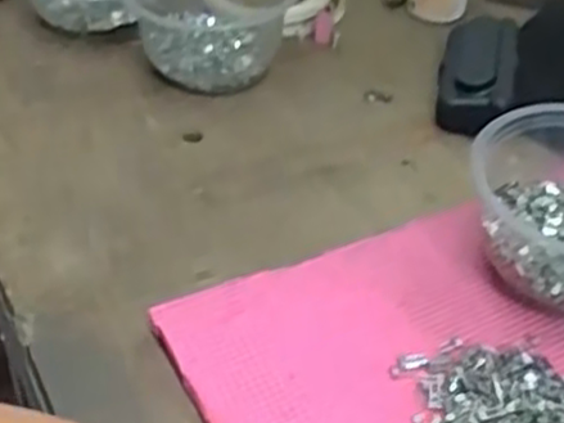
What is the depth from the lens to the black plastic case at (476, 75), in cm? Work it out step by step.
Edge pixels: (485, 15), (470, 136)
Real size across the line of sight ≈ 7.9 cm
Size in the image = √((485 − 470)² + (136 − 15)²) = 122 px
Focal length ≈ 910 px
Depth = focal length × real size / size in the image = 910 × 7.9 / 122 = 58.9 cm
